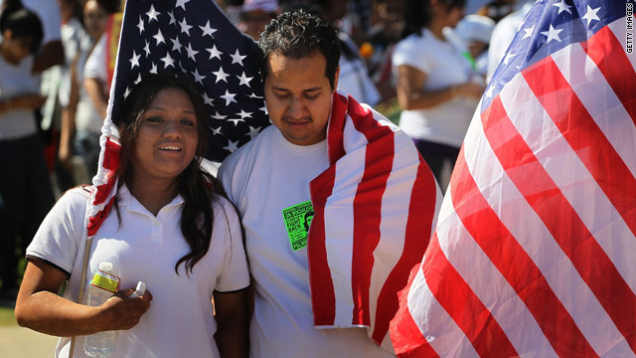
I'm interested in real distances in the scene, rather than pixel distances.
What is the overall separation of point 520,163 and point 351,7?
8.05 metres

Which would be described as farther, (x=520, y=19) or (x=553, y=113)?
(x=520, y=19)

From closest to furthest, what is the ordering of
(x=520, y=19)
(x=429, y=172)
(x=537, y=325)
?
1. (x=537, y=325)
2. (x=429, y=172)
3. (x=520, y=19)

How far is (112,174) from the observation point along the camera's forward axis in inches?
130

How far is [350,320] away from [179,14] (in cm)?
144

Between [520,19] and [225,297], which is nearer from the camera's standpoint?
[225,297]

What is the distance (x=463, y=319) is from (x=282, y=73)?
1.15 metres

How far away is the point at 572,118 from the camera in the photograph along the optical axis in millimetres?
2930

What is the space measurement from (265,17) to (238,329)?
3.08 m

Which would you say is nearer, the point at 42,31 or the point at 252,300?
the point at 252,300

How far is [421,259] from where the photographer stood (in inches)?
133

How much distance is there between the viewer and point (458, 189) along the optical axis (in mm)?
3104

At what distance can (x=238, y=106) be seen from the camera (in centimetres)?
374

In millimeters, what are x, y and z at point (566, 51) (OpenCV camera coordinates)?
(847, -434, 2982)

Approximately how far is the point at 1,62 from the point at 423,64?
11.3ft

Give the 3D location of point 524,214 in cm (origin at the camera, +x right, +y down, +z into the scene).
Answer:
(70, 12, 298)

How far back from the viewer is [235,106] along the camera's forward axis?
147 inches

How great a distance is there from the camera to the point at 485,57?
30.8 ft

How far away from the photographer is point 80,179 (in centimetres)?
789

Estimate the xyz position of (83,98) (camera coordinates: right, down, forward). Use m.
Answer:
(-2.04, -0.70, 7.64)

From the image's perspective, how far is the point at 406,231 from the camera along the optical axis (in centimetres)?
335

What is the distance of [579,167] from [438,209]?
2.22 ft

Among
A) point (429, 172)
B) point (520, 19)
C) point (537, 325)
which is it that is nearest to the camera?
point (537, 325)
